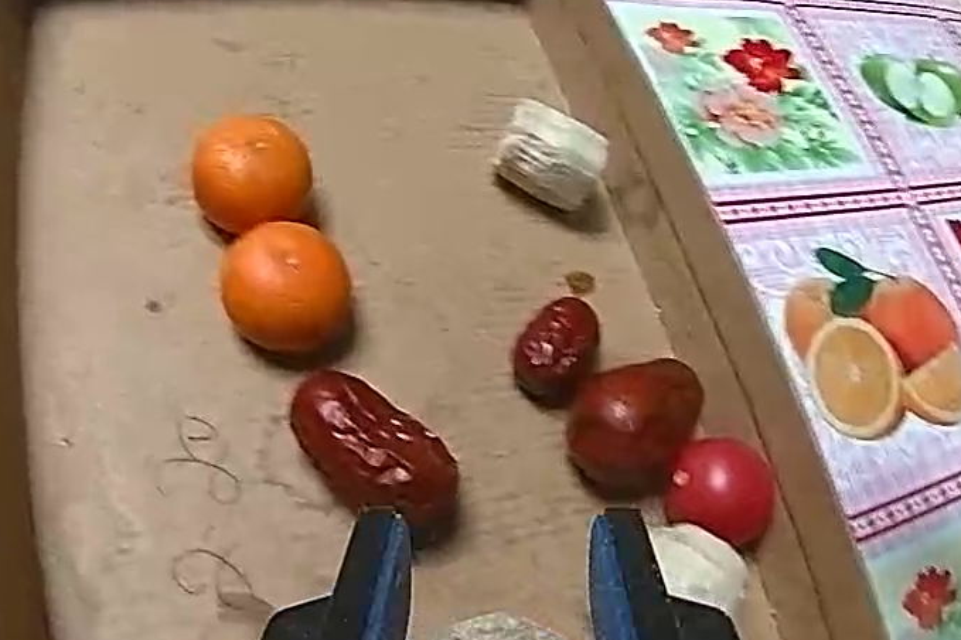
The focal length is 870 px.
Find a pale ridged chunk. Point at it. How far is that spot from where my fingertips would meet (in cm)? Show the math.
Where the fingertips would meet: at (495, 537), depth ~ 13.1 cm
Pale ridged chunk: at (551, 153), depth ~ 26.7 cm
Forward = object depth - fingertip depth = 26.7 - 13.1 = 13.6 cm
Right of the fingertips ~ 1.7 cm
Down from the fingertips ~ -8.3 cm
Straight-line distance = sqrt(forward**2 + right**2 + down**2) = sqrt(13.6**2 + 1.7**2 + (-8.3)**2) = 16.0 cm
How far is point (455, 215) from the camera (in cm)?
27.3
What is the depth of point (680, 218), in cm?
27.5
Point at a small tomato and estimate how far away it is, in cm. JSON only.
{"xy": [719, 492], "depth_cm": 22.7}
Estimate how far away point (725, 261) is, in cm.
26.0
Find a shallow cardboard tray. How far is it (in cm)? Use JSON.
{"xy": [688, 218], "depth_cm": 27.2}
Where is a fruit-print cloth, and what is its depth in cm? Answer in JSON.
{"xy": [937, 88], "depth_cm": 40.8}
